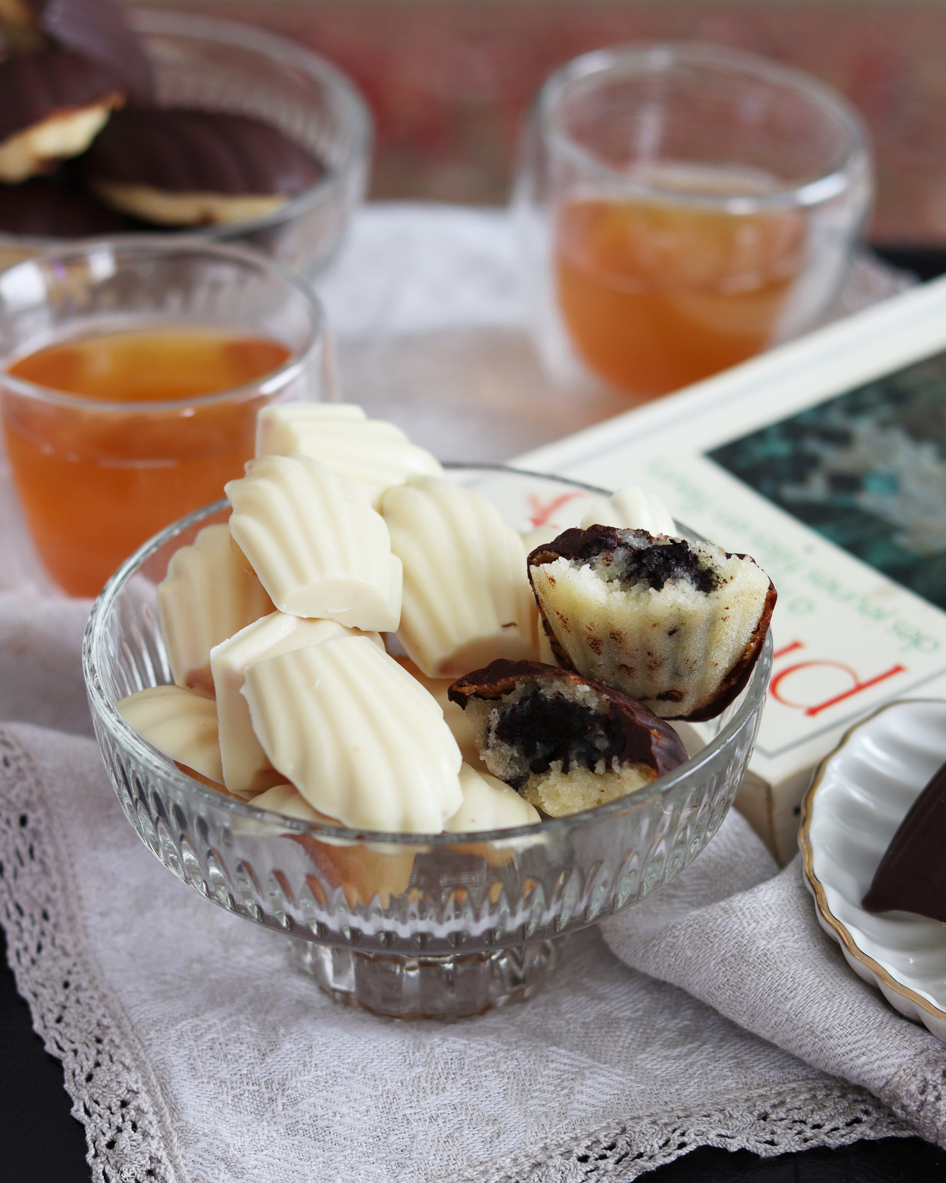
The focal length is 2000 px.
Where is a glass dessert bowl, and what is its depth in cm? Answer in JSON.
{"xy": [405, 883], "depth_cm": 31.3}
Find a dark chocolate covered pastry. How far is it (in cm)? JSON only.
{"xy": [654, 615], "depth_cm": 32.8}
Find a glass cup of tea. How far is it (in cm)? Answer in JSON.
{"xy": [684, 211], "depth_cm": 53.4}
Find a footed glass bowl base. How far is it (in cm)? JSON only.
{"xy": [429, 977], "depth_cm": 36.2}
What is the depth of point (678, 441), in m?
0.490
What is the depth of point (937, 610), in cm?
43.3
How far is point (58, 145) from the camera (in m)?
0.513
